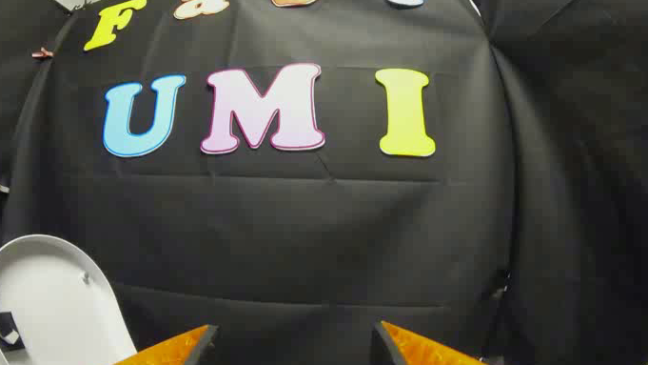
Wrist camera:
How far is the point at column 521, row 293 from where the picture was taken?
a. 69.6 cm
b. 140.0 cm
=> a
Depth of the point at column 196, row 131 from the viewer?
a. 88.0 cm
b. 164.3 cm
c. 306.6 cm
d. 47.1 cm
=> a
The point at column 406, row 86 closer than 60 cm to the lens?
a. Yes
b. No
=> b
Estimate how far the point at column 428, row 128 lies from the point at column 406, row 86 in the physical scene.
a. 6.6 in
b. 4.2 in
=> a
